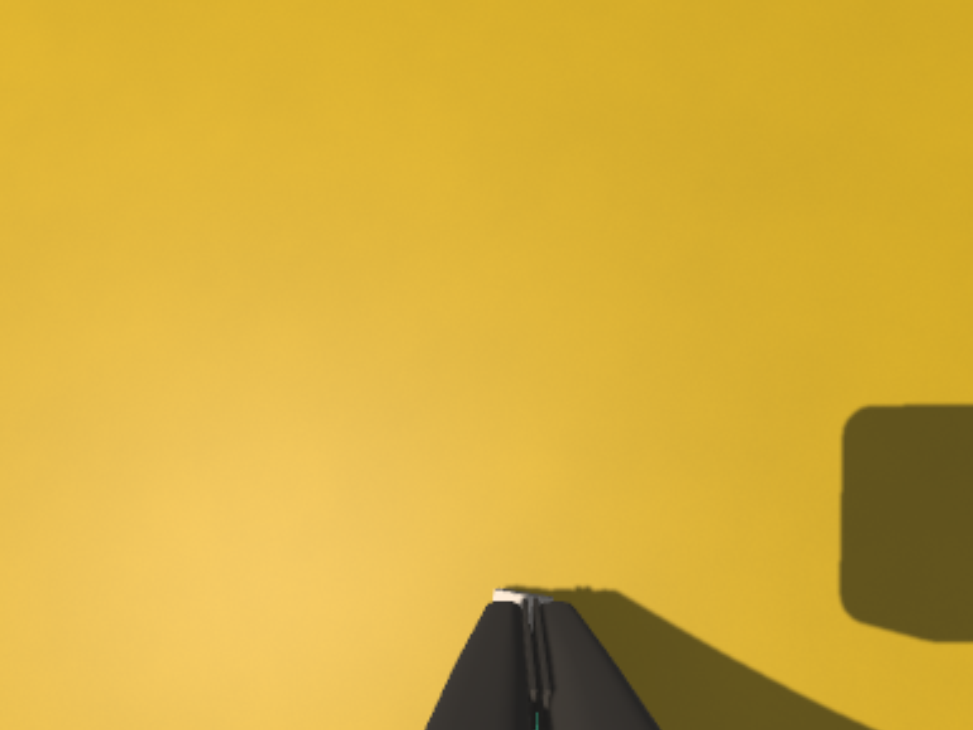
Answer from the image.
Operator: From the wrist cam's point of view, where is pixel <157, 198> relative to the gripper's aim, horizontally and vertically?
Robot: About 85 mm to the left and 71 mm up.
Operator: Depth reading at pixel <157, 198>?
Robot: Close to 182 mm.
